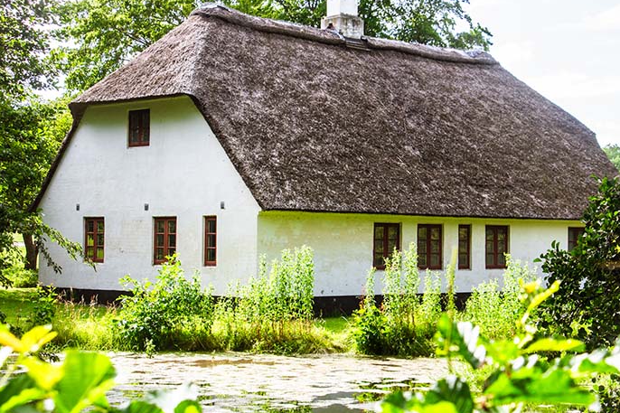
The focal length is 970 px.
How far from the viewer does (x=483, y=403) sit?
1316 mm

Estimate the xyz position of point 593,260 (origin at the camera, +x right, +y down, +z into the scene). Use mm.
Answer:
(2077, 398, 7112)

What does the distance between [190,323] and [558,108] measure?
19.6 m

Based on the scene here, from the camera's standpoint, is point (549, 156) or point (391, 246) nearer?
point (391, 246)

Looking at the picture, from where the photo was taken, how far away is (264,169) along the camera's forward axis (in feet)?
65.2

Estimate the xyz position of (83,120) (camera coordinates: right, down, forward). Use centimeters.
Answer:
(-561, -213, 2411)

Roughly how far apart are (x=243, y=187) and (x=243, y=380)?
860cm

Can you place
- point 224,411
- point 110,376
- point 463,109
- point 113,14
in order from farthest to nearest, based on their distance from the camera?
point 113,14 > point 463,109 > point 224,411 > point 110,376

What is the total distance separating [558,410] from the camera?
10.2 m

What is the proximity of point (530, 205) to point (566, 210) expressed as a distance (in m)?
1.51

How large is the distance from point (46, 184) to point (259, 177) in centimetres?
772

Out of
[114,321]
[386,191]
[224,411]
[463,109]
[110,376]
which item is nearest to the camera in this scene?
[110,376]

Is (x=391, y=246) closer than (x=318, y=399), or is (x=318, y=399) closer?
(x=318, y=399)

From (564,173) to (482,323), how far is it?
1478 cm

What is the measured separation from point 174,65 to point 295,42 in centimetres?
420

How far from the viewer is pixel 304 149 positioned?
21.0 metres

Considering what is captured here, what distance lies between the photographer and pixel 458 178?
23720 millimetres

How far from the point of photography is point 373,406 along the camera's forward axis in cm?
1009

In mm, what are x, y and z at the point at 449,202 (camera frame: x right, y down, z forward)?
(3276, -85, 22773)

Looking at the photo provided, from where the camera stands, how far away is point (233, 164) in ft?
65.5

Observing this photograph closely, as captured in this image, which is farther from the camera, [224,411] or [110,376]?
[224,411]

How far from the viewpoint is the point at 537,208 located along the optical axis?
981 inches

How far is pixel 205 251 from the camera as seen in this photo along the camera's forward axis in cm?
2137
